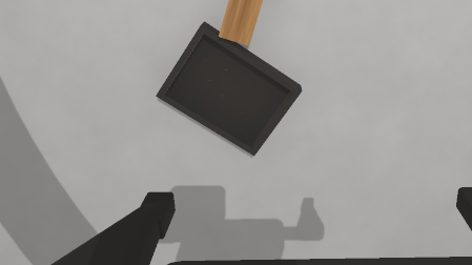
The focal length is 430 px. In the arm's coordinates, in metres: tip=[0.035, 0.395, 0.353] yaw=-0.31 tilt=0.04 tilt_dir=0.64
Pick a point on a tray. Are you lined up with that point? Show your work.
Tray: at (229, 89)
Where the gripper would land: (290, 46)
Error right in the picture ≈ -0.065 m
Error up in the picture ≈ -0.045 m
Picture right, in the arm's axes = (cos(yaw), sin(yaw)) = (cos(-0.31), sin(-0.31)) = (0.952, -0.305)
Picture up, in the arm's axes = (-sin(yaw), cos(yaw)) = (0.305, 0.952)
Move = error right × picture right + error up × picture up = -0.065 × (0.952, -0.305) + (-0.045) × (0.305, 0.952) = (-0.076, -0.023) m
Goal = tip + move = (0.035, 0.395) + (-0.076, -0.023) = (-0.041, 0.372) m
Length of the move = √((-0.076)² + (-0.023)²) = 0.079 m
Lined up (within 0.02 m)? 0.079 ≥ 0.02, so no
